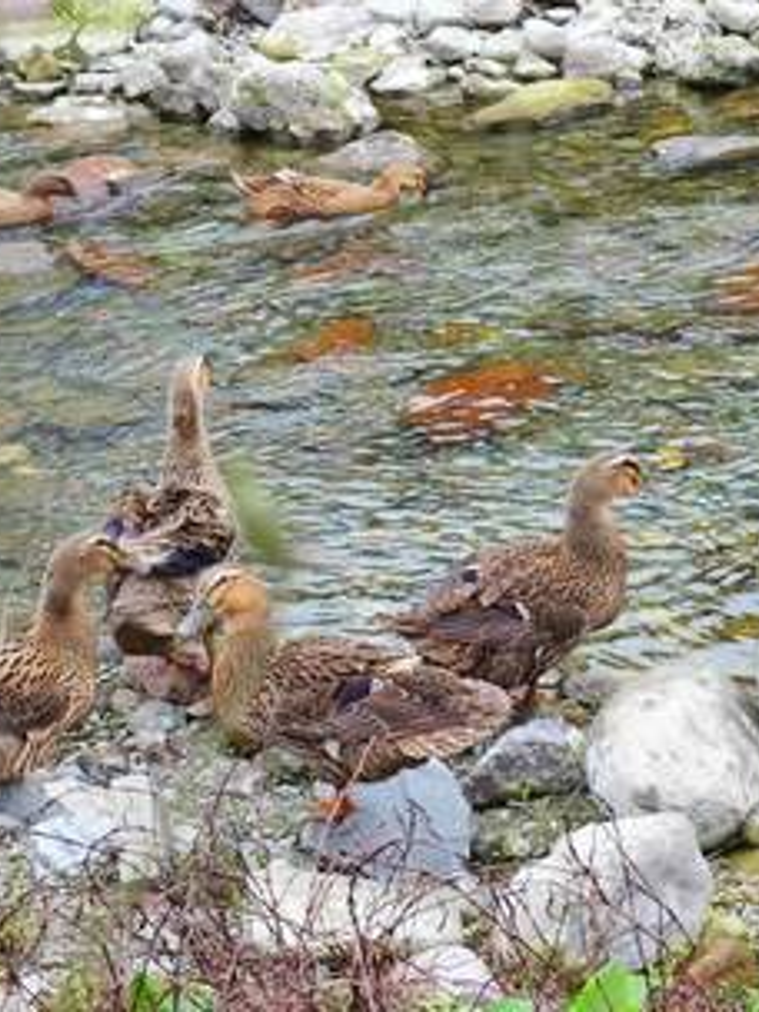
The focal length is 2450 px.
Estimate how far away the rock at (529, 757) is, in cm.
727.7
